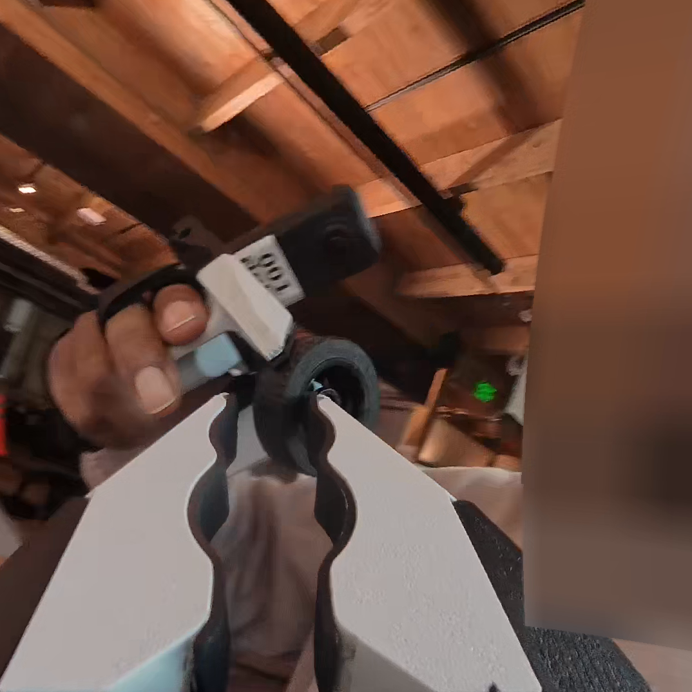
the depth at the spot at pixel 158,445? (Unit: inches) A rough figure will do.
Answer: It's 4 inches away.
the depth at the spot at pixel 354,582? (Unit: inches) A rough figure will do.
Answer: It's 3 inches away.
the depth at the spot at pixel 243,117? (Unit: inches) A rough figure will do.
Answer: It's 165 inches away.
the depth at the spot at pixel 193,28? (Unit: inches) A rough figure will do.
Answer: It's 142 inches away.
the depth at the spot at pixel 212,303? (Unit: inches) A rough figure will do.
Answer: It's 7 inches away.
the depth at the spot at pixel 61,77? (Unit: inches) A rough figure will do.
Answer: It's 148 inches away.
